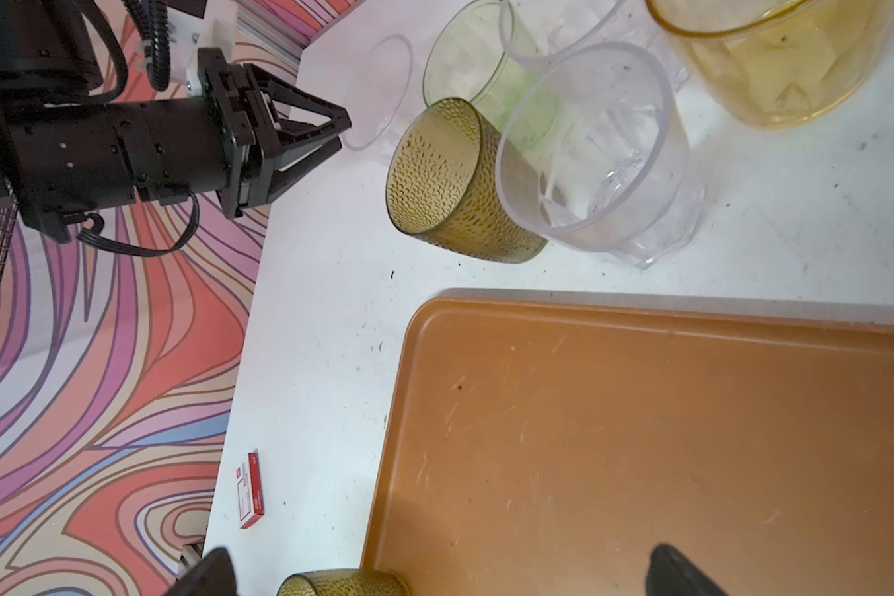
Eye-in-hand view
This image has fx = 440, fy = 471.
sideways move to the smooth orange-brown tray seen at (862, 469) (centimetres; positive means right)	+17.3
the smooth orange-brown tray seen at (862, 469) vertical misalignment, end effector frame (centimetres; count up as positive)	-4.2
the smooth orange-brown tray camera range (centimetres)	17.7
